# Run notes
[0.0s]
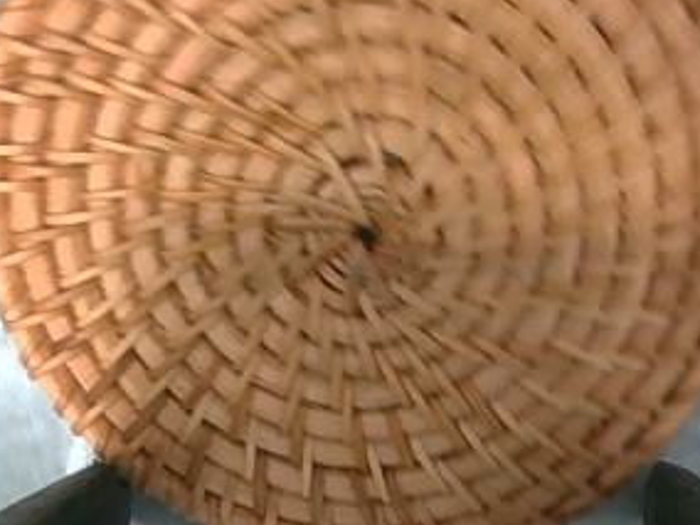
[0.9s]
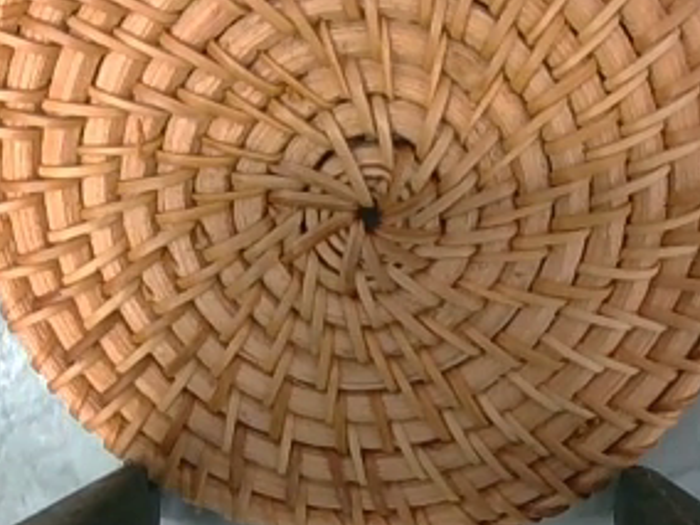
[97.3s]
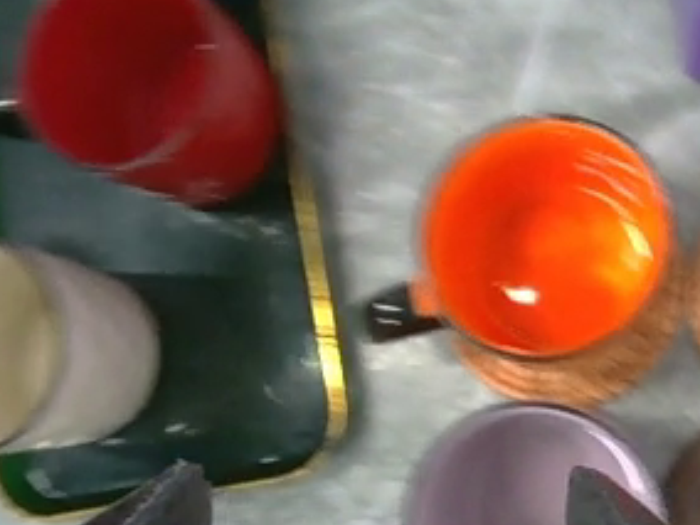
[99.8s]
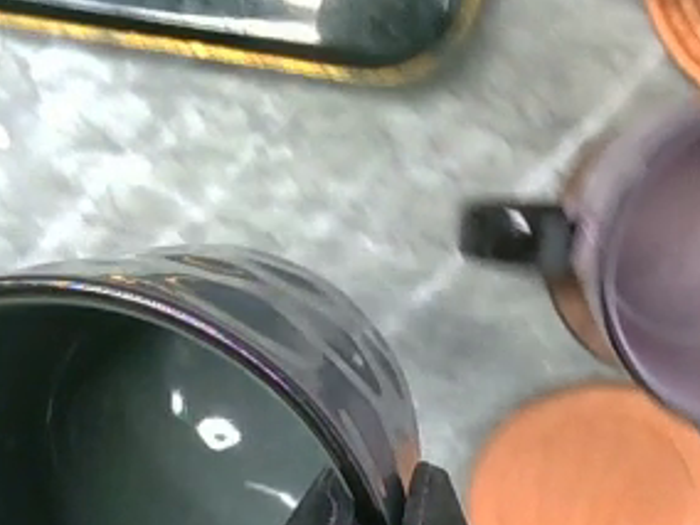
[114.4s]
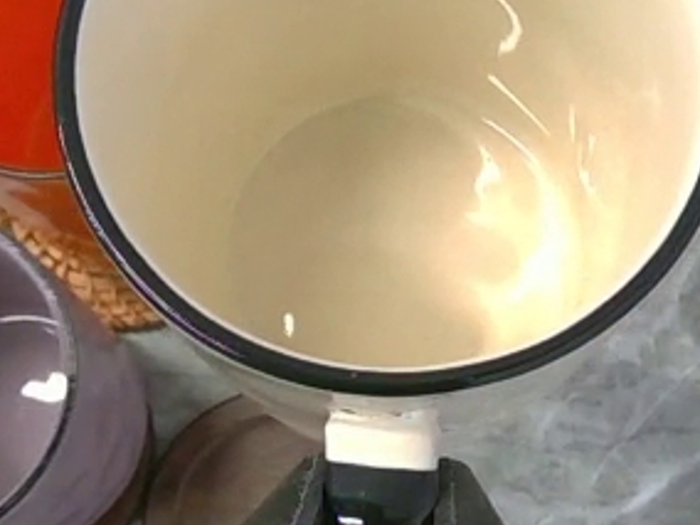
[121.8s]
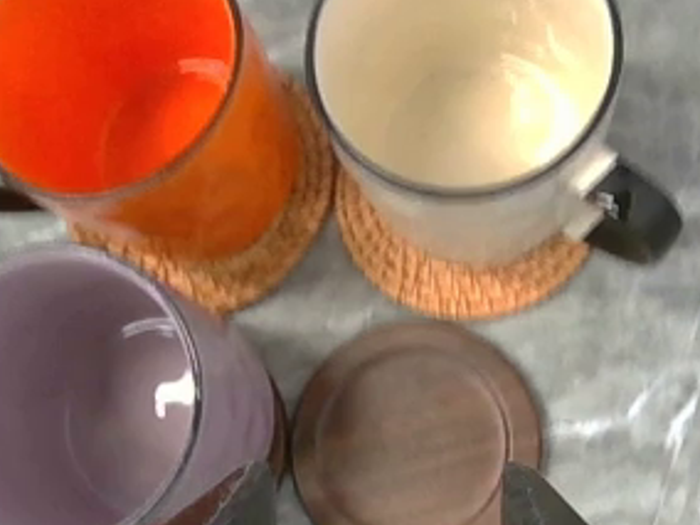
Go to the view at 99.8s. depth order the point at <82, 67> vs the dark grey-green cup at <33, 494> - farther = the point at <82, 67>
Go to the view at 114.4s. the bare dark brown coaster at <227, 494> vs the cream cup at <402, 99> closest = the cream cup
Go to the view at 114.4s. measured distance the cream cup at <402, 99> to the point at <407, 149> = 0.9 cm
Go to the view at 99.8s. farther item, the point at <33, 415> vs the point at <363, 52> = the point at <363, 52>
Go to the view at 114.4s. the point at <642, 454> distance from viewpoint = 32.1 cm
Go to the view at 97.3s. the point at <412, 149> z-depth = 45.4 cm
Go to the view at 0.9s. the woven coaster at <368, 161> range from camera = 12.8 cm
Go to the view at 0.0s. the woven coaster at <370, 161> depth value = 12.9 cm
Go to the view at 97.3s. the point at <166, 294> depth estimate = 47.8 cm
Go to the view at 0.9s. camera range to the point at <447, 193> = 12.7 cm
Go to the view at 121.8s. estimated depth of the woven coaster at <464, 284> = 34.8 cm
